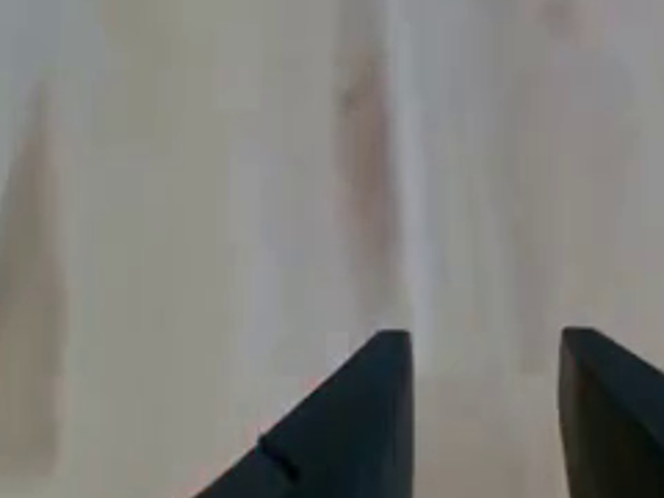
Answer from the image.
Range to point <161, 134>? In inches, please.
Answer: 10.6 inches
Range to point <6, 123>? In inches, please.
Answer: 10.9 inches
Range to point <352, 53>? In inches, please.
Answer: 10.5 inches
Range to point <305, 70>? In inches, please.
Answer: 10.5 inches
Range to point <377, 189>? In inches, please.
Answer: 9.9 inches
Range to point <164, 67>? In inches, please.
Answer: 10.8 inches
